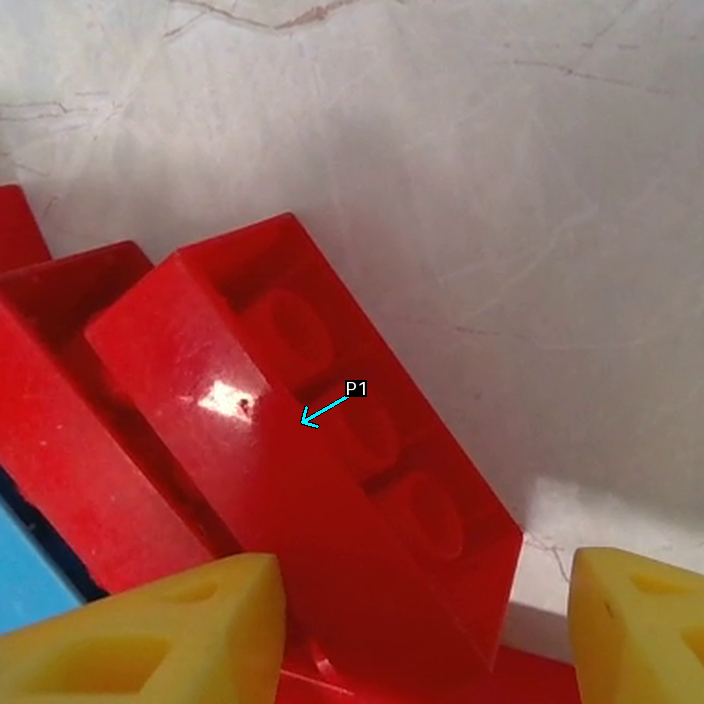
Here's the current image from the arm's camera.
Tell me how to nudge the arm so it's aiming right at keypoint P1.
The sideways and vertical offset from the gripper's axis to keypoint P1 is 0.014 metres left and 0.023 metres up.
